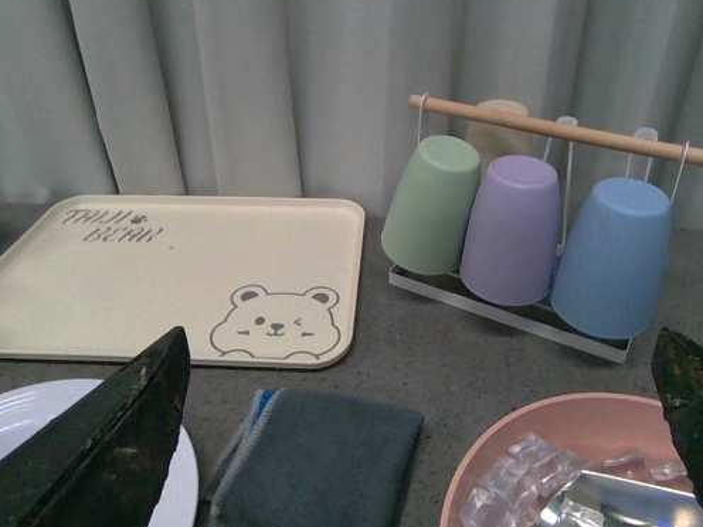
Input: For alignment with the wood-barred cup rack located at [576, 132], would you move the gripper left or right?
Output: Right.
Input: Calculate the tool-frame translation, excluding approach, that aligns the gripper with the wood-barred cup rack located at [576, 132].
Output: Right 0.170 m, then down 0.108 m.
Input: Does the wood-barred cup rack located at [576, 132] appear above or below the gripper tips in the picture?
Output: Above.
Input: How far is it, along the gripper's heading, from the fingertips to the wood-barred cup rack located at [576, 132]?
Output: 0.371 m.
